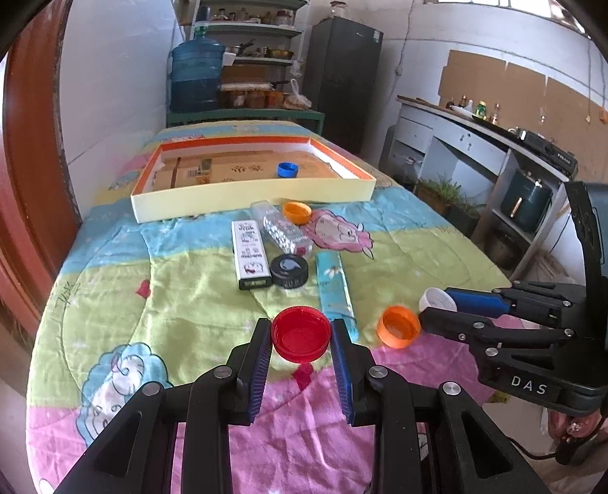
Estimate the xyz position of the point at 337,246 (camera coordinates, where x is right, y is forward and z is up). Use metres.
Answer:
(0.032, 0.231, 0.000)

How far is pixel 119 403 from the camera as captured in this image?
8.5 cm

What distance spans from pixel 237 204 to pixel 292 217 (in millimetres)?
64

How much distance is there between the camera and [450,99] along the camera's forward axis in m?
1.417

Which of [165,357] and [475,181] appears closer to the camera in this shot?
[165,357]

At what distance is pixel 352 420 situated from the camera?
0.204ft

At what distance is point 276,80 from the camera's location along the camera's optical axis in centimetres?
204.4

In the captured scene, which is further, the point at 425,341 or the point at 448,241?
the point at 448,241

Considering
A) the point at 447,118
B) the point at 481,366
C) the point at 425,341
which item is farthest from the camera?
the point at 447,118

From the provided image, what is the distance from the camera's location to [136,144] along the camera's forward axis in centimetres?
44.7

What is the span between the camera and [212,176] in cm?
31.9

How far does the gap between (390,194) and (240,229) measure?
0.855ft

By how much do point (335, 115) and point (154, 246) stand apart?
7.589 feet

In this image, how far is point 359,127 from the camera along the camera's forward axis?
2.245 m

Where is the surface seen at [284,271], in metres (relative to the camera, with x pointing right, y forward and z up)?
(-0.014, 0.179, -0.018)

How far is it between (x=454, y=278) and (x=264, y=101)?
124.7 centimetres

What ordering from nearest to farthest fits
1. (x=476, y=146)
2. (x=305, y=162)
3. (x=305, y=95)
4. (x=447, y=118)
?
(x=305, y=162) < (x=476, y=146) < (x=447, y=118) < (x=305, y=95)

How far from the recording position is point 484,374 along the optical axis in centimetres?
8.2

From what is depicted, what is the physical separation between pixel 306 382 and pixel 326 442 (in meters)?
0.038

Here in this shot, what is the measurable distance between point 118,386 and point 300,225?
21.6 cm

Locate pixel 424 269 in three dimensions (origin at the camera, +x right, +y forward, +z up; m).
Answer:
(0.122, 0.224, -0.021)

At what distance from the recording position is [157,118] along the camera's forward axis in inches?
27.04

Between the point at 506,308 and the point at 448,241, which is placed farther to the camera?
the point at 448,241
